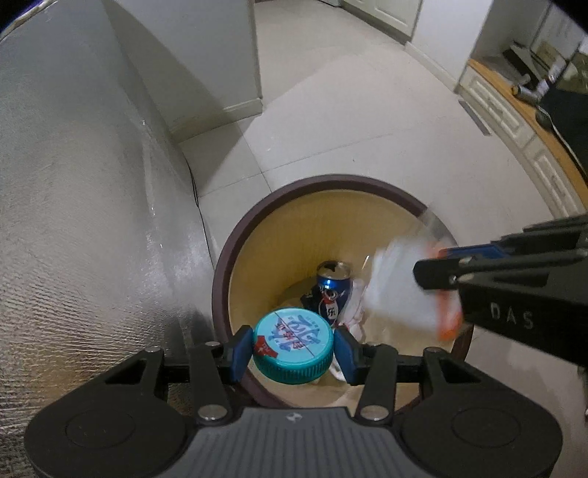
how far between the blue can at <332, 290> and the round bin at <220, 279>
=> The distance from the blue can at <332, 290> to the round bin at <220, 279> is 0.22 metres.
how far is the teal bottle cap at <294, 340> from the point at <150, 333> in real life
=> The straight-line distance between the point at <150, 333> and the teal bottle cap at <294, 340> is 0.20 metres.
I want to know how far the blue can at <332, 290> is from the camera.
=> The distance from the camera to the blue can at <332, 290> is 0.42 metres.
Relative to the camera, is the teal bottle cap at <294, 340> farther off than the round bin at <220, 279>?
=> no
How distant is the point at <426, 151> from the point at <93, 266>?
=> The point at <426, 151> lies at a distance from the point at <93, 266> of about 1.14 metres.
